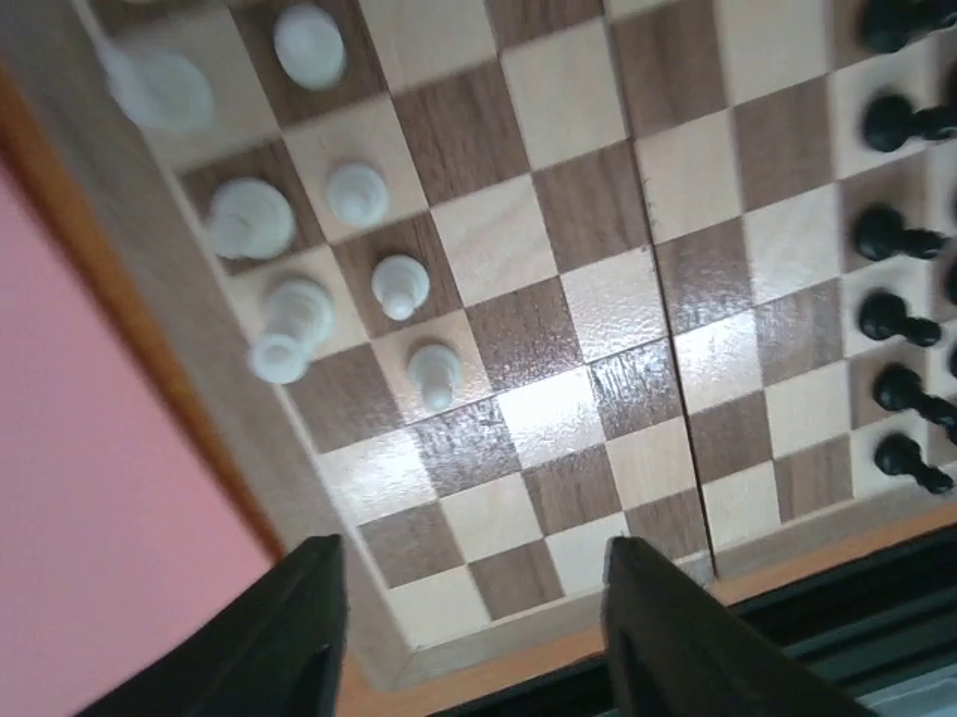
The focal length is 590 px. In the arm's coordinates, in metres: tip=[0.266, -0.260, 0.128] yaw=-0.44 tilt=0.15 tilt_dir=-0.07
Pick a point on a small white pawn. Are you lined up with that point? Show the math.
Small white pawn: pixel (434, 365)
Where the gripper would land: (435, 368)
Gap right in the image ≈ 0.000 m
Gap up in the image ≈ 0.001 m
Image right, in the arm's axes = (cos(yaw), sin(yaw)) = (cos(-0.44), sin(-0.44)) = (0.905, -0.426)
Image up, in the arm's axes = (-sin(yaw), cos(yaw)) = (0.426, 0.905)
Move = gap right × image right + gap up × image up = 0.000 × (0.905, -0.426) + 0.001 × (0.426, 0.905) = (0.000, 0.001) m
New position = tip + move = (0.266, -0.260) + (0.000, 0.001) = (0.266, -0.259) m
Length of the move = √(0.000² + 0.001²) = 0.001 m
Lined up (within 0.02 m)? 0.001 < 0.02, so yes
